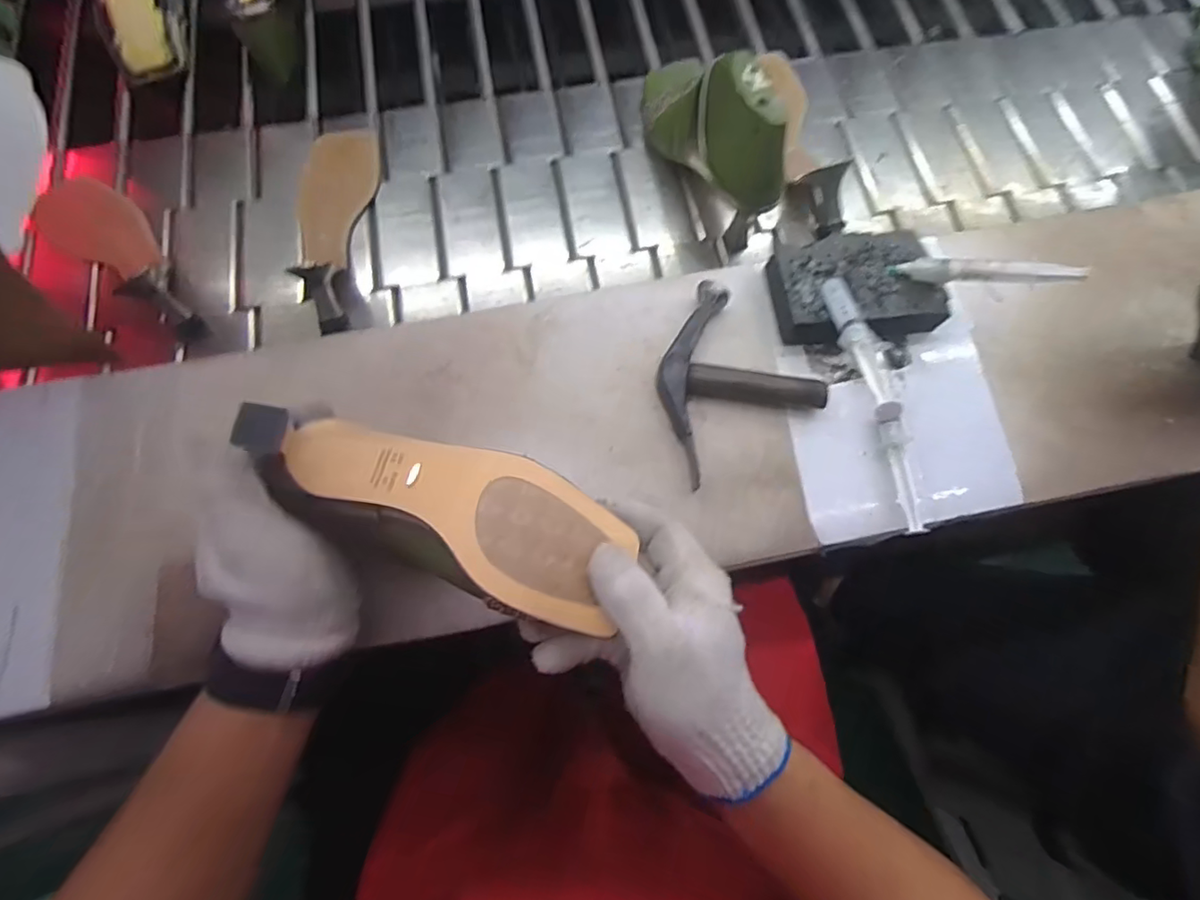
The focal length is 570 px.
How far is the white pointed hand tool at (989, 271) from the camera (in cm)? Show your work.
Edge pixels: (891, 270), (1089, 270)
Real span parallel to the image plane ≈ 15.1 cm
Span in pixels = 1089 − 891 = 198 px
Distance = focal length × real span / span in pixels = 570 × 15.1 / 198 = 43.5 cm
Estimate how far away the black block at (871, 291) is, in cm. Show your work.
Edge pixels: (770, 294), (945, 289)
Real span parallel to the image plane ≈ 14.7 cm
Span in pixels = √((945 − 770)² + (294 − 289)²) = 175 px
Distance = focal length × real span / span in pixels = 570 × 14.7 / 175 = 47.9 cm
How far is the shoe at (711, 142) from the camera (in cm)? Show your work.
Edge pixels: (730, 51), (730, 256)
Real span parallel to the image plane ≈ 19.3 cm
Span in pixels = 256 − 51 = 205 px
Distance = focal length × real span / span in pixels = 570 × 19.3 / 205 = 53.7 cm
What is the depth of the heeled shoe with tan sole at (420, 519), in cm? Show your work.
Edge pixels: (229, 435), (598, 603)
Real span parallel to the image plane ≈ 23.9 cm
Span in pixels = √((598 − 229)² + (603 − 435)²) = 405 px
Distance = focal length × real span / span in pixels = 570 × 23.9 / 405 = 33.6 cm
